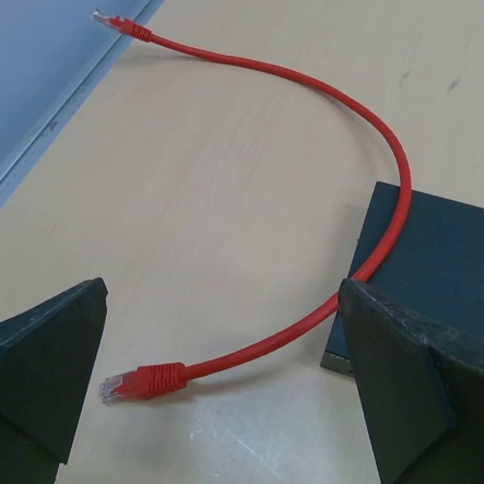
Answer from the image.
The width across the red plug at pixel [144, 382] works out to 0.014 m.
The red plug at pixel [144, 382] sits 0.195 m from the camera.
